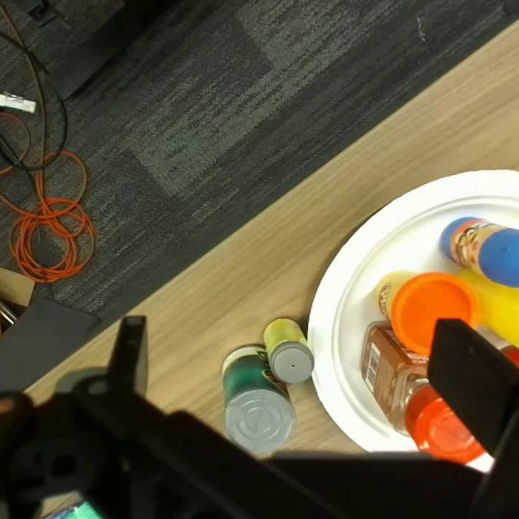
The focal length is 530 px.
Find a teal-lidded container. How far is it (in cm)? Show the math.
Location: (257, 402)
Edge pixels: (225, 401), (289, 397)
Span in the image = √((289 − 225)² + (401 − 397)²) = 64 px
Real span ≈ 3.9 cm
Depth = focal length × real span ÷ span in the image = 530 × 3.9 ÷ 64 = 32.3 cm
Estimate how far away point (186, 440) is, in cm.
9.1
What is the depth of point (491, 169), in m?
0.350
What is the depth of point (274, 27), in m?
1.306
